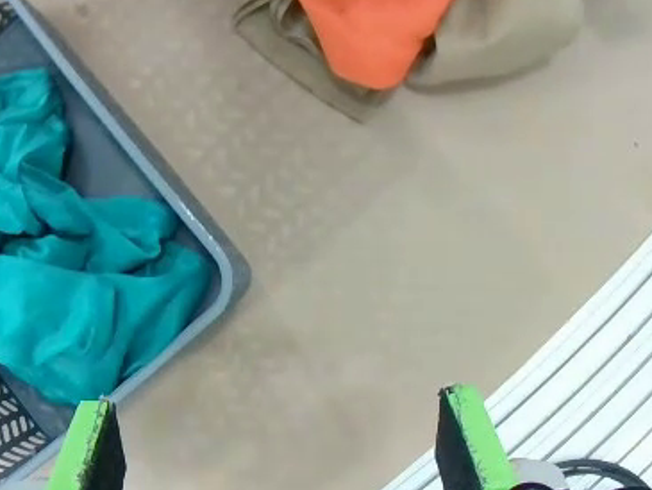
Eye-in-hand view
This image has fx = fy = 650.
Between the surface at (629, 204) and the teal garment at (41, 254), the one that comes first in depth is the teal garment at (41, 254).
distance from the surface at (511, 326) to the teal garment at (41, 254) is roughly 30.6 cm
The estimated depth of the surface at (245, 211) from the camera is 43.9 cm.
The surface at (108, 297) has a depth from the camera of 37.5 cm.
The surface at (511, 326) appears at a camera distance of 42.7 cm.
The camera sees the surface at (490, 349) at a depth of 42.8 cm.
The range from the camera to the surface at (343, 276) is 43.4 cm.
